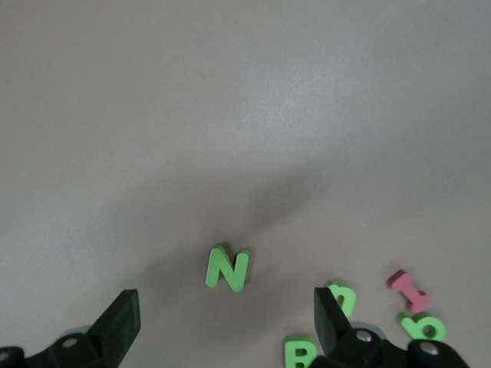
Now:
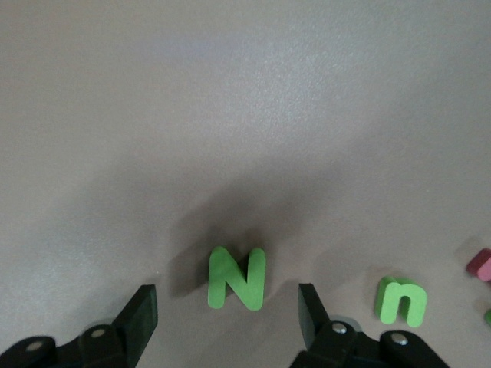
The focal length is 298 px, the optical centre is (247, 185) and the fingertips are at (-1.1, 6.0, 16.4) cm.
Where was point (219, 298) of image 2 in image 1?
[213, 280]
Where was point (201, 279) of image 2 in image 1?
[202, 265]
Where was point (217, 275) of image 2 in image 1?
[214, 264]
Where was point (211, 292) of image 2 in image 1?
[208, 275]
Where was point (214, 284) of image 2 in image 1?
[211, 269]
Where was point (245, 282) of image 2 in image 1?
[232, 271]
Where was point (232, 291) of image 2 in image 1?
[223, 276]
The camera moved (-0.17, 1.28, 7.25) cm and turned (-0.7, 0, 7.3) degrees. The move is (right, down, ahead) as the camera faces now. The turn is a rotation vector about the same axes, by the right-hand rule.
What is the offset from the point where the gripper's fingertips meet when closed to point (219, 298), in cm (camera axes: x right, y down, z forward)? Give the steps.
Match in image 1: (213, 280)
Lens distortion: small, but there's too little parallax to triangulate reliably
Depth by eye: about 15.8 cm
Right of the camera = (x - centre x) * depth / focal length = (219 - 247) * 15.8 / 298 = -1.5 cm
Down from the camera = (y - centre y) * depth / focal length = (298 - 185) * 15.8 / 298 = 6.0 cm
From the fingertips = (right, down, depth) - fingertips = (-1.5, 6.0, 15.8) - (-1.1, 6.0, 16.4) = (-0.4, 0.0, -0.6) cm
Between the fingers? yes
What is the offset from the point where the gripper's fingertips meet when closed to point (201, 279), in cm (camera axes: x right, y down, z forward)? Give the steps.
Match in image 1: (202, 265)
Lens distortion: small
Without the rotation = (202, 265) rotated by (0.7, 0, -7.3) degrees = (212, 266)
Parallax in y = 266 - 279 = -13 px
Pixels from centre = 266 - 185 = 81 px
Depth = (focal length * move down - pixels from centre * move ahead) / parallax = (298 * 1.28 - 81 * 7.25) / (-13) = (381.44 - 587.25) / (-13) = -205.81 / (-13) = 15.8 cm
Right of the camera = (x - centre x) * depth / focal length = (201 - 247) * 15.8 / 298 = -2.4 cm
Down from the camera = (y - centre y) * depth / focal length = (279 - 185) * 15.8 / 298 = 5.0 cm
From the fingertips = (right, down, depth) - fingertips = (-2.4, 5.0, 15.8) - (-1.1, 6.0, 16.4) = (-1.3, -1.0, -0.6) cm
Between the fingers? maybe
